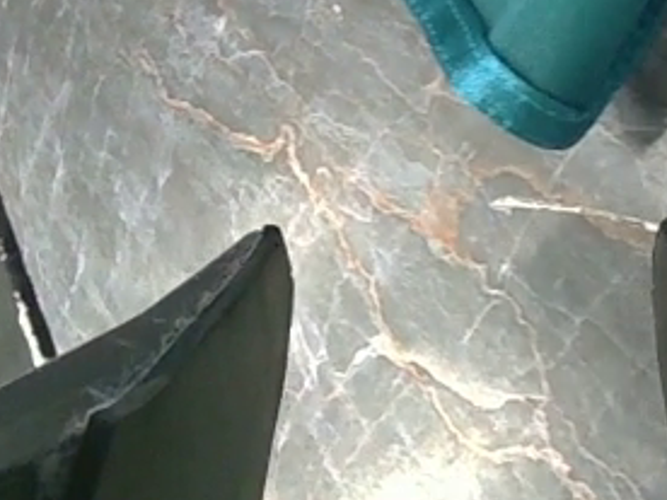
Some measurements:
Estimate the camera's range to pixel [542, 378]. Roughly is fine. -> Roughly 7 inches.
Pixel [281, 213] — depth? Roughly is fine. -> Roughly 9 inches.
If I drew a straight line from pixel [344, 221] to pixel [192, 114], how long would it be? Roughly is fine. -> Roughly 2 inches.
